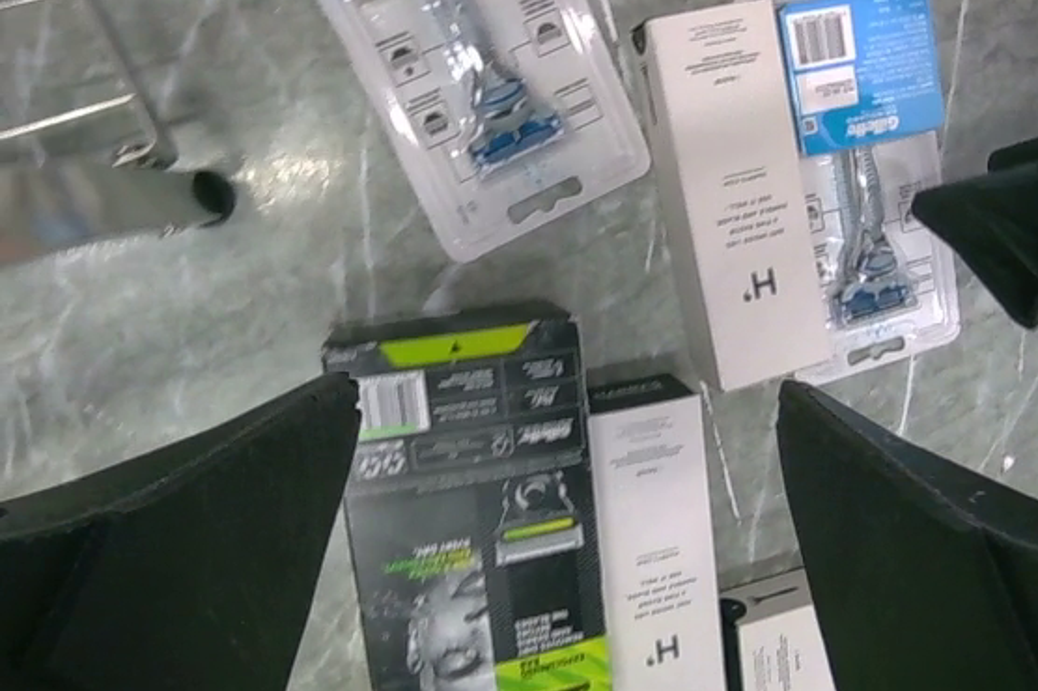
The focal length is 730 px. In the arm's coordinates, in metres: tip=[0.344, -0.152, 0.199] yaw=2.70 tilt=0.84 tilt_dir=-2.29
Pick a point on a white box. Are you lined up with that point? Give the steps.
White box: at (712, 68)
Going straight down, the gripper lands at: (476, 322)
Offset right in the image ~ 0.100 m
Offset up in the image ~ 0.106 m
Image right, in the arm's axes = (cos(yaw), sin(yaw)) = (cos(2.70), sin(2.70)) = (-0.904, 0.427)
Image up, in the arm's axes = (-sin(yaw), cos(yaw)) = (-0.427, -0.904)
Move = offset right * image right + offset up * image up = 0.100 * (-0.904, 0.427) + 0.106 * (-0.427, -0.904) = (-0.136, -0.053) m
Goal = tip + move = (0.344, -0.152) + (-0.136, -0.053) = (0.208, -0.205) m
Distance to move = sqrt((-0.136)**2 + (-0.053)**2) = 0.146 m
Lined up (within 0.02 m)? 0.146 >= 0.02, so no
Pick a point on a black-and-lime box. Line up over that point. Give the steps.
Black-and-lime box: at (471, 484)
Going straight down, the gripper lands at: (476, 322)
Offset right in the image ~ -0.003 m
Offset up in the image ~ -0.061 m
Image right, in the arm's axes = (cos(yaw), sin(yaw)) = (cos(2.70), sin(2.70)) = (-0.904, 0.427)
Image up, in the arm's axes = (-sin(yaw), cos(yaw)) = (-0.427, -0.904)
Move = offset right * image right + offset up * image up = -0.003 * (-0.904, 0.427) + (-0.061) * (-0.427, -0.904) = (0.029, 0.054) m
Goal = tip + move = (0.344, -0.152) + (0.029, 0.054) = (0.373, -0.098) m
Distance to move = sqrt(0.029**2 + 0.054**2) = 0.061 m
Lined up already (within 0.02 m)? 0.061 >= 0.02, so no
